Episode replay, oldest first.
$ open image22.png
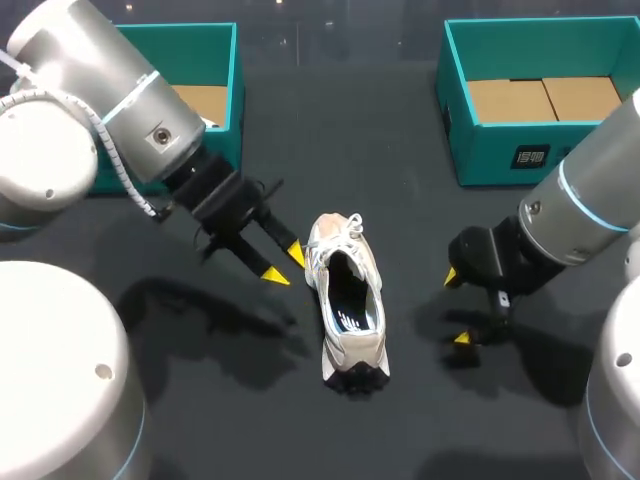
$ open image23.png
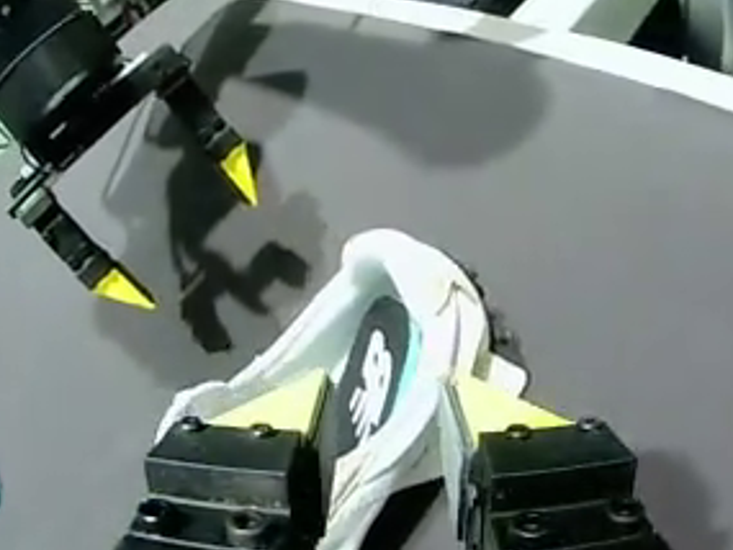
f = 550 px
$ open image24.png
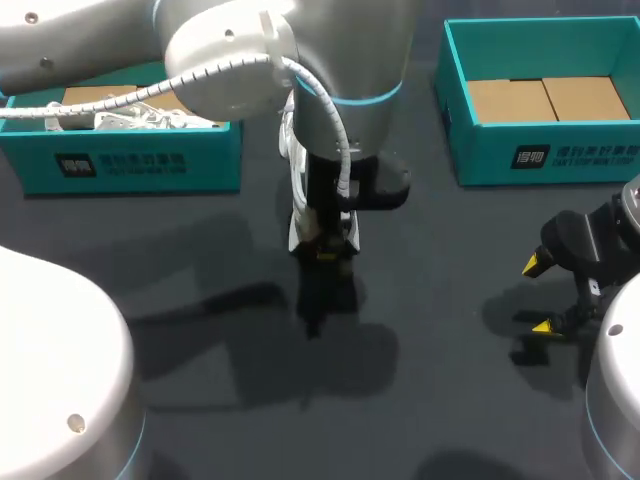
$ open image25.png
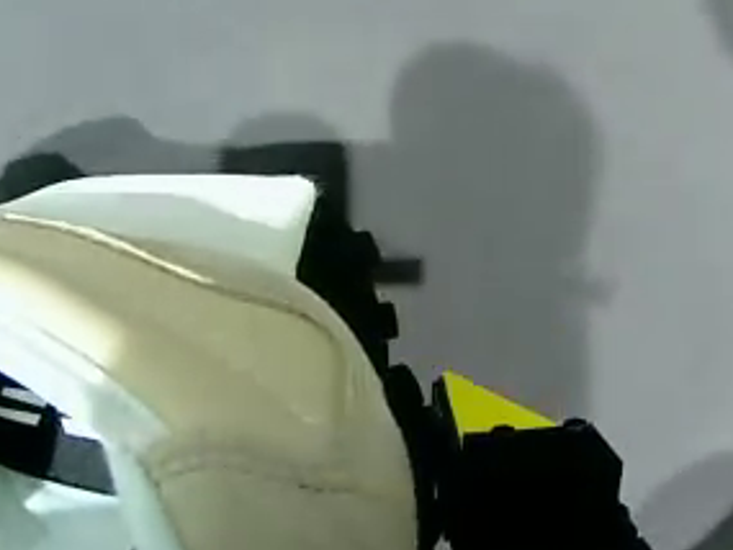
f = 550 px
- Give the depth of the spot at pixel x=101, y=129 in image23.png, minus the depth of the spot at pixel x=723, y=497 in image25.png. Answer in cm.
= -8.0
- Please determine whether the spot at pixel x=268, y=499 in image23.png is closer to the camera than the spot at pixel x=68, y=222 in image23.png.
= yes
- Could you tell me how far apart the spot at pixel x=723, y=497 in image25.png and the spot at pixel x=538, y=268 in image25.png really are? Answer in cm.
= 27.6
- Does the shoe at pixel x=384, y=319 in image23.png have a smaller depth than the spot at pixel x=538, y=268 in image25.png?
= yes
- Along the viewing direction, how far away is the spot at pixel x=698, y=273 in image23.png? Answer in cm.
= 27.6
